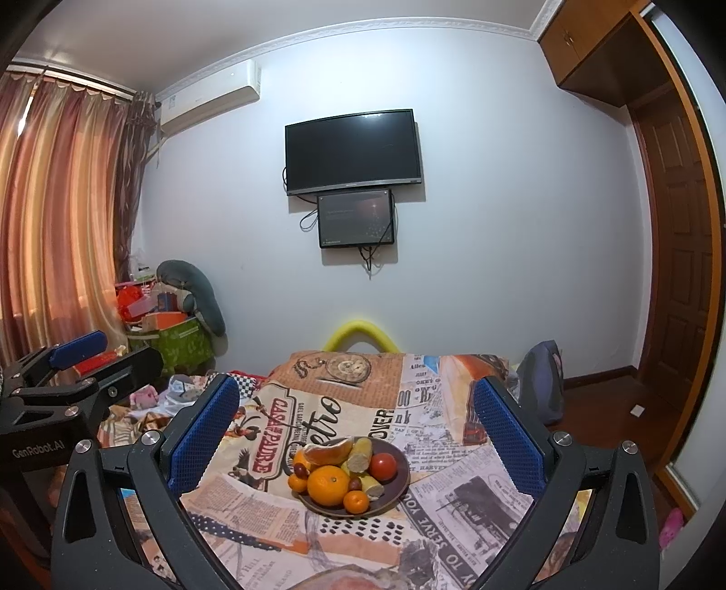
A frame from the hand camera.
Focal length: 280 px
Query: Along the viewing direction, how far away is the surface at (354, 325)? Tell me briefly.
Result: Somewhere near 1.54 meters.
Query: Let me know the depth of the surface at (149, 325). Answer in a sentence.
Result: The depth is 1.29 meters.
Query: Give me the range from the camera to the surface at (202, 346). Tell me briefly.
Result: About 1.61 meters.
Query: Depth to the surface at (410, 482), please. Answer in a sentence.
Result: It's about 0.39 meters away.
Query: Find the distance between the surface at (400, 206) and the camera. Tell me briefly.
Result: Maybe 1.42 meters.
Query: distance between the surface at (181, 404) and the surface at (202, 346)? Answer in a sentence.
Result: The distance is about 1.00 meters.
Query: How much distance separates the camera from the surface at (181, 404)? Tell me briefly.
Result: 0.71 meters.
